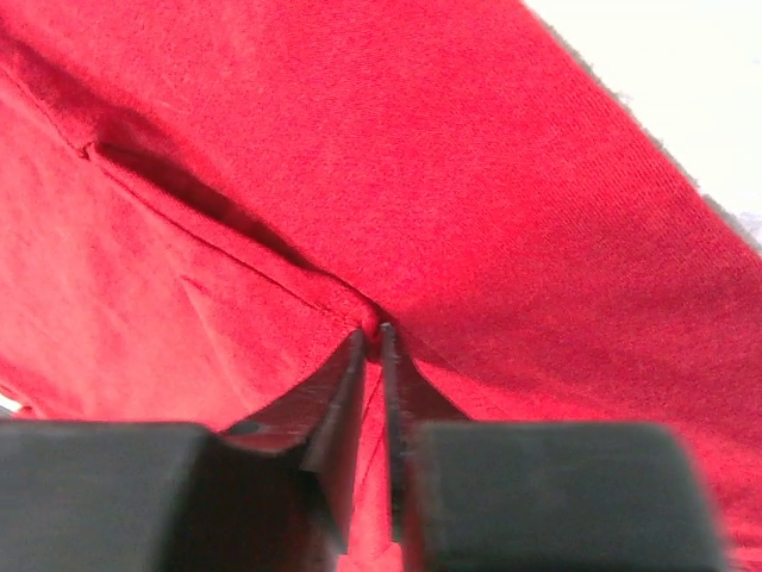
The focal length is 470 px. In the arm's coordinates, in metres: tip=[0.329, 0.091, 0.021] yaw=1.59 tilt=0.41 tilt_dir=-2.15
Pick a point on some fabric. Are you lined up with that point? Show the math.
Fabric: at (242, 184)
Where the gripper would land: (376, 337)
Error right in the image ≈ -0.041 m
Error up in the image ≈ 0.046 m
Image right, in the arm's axes = (cos(yaw), sin(yaw)) = (cos(1.59), sin(1.59)) = (-0.019, 1.000)
Image up, in the arm's axes = (-sin(yaw), cos(yaw)) = (-1.000, -0.019)
Move = error right × image right + error up × image up = -0.041 × (-0.019, 1.000) + 0.046 × (-1.000, -0.019) = (-0.045, -0.042) m
Target = tip + move = (0.329, 0.091) + (-0.045, -0.042) = (0.284, 0.049) m
Length of the move = √((-0.045)² + (-0.042)²) = 0.062 m
Lined up (within 0.02 m)? 0.062 ≥ 0.02, so no
